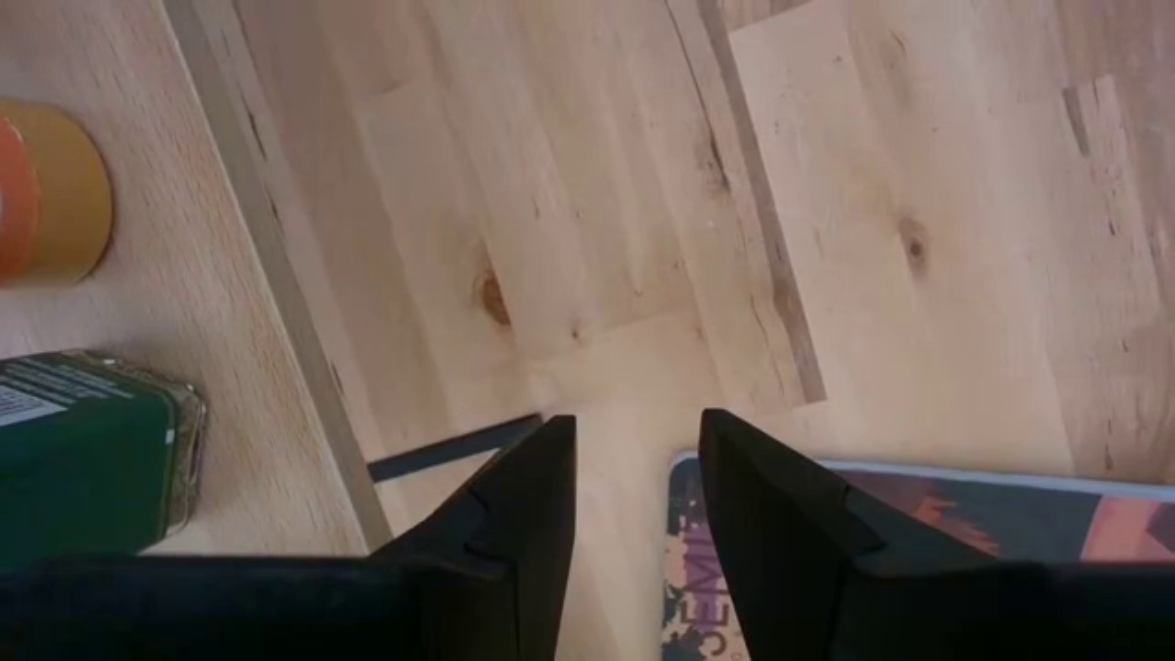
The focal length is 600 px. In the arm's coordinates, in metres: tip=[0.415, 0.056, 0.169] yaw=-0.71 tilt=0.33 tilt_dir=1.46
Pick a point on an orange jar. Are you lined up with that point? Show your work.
Orange jar: at (55, 184)
Where the gripper would land: (685, 351)
Gap right in the image: about -0.136 m
Gap up in the image: about 0.053 m
Image right, in the arm's axes = (cos(yaw), sin(yaw)) = (cos(-0.71), sin(-0.71)) = (0.758, -0.652)
Image up, in the arm's axes = (-sin(yaw), cos(yaw)) = (0.652, 0.758)
Move = gap right * image right + gap up * image up = -0.136 * (0.758, -0.652) + 0.053 * (0.652, 0.758) = (-0.069, 0.129) m
Target = tip + move = (0.415, 0.056) + (-0.069, 0.129) = (0.346, 0.185) m
Length of the move = sqrt((-0.069)^2 + 0.129^2) = 0.146 m
Lined up (within 0.02 m)? 0.146 >= 0.02, so no
